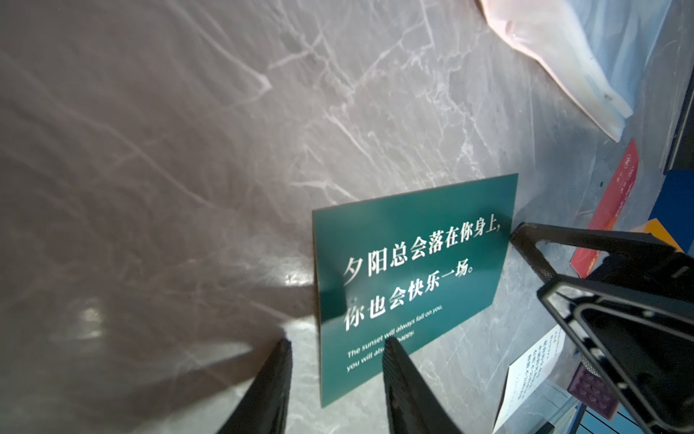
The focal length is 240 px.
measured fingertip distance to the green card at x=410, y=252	2 in
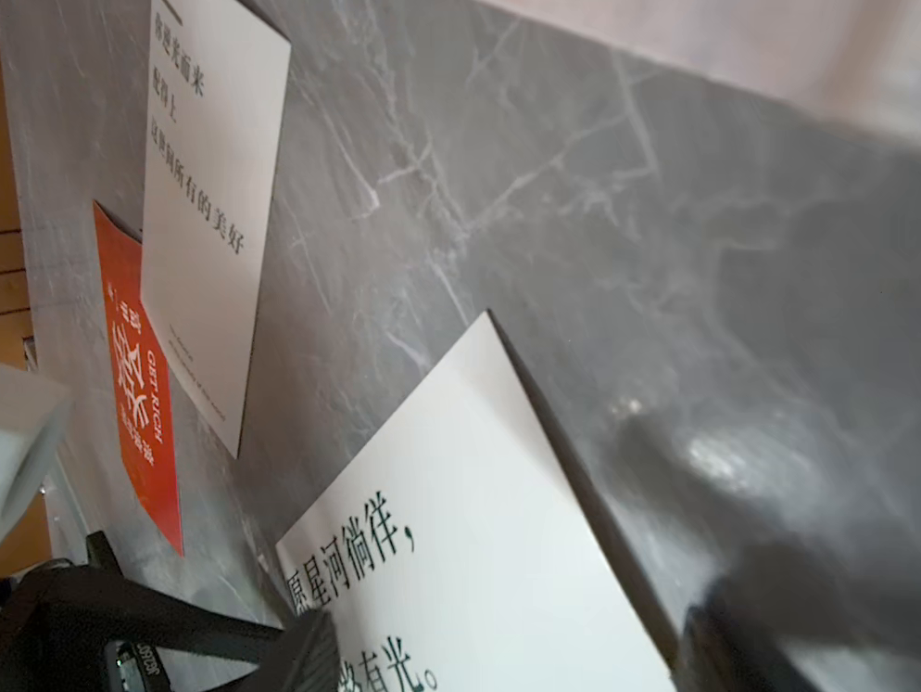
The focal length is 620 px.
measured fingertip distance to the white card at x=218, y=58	6 in
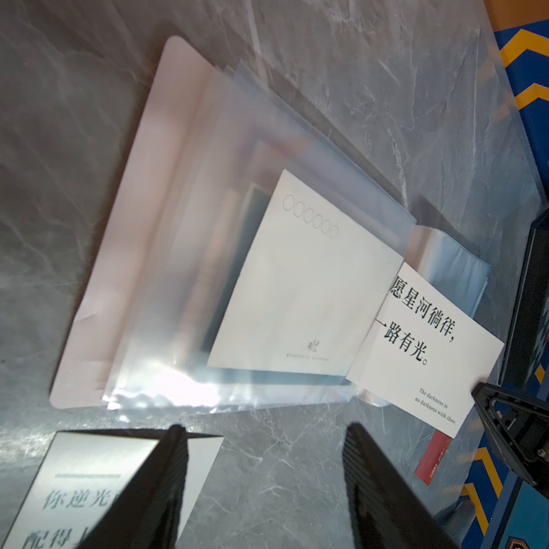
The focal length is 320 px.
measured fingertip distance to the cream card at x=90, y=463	4 in
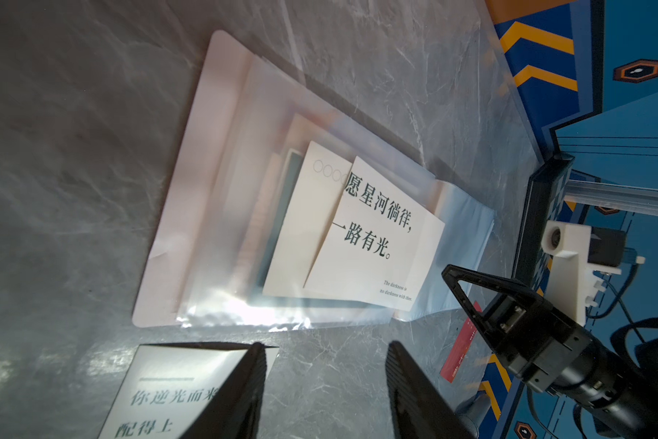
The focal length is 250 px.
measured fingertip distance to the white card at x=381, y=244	5 in
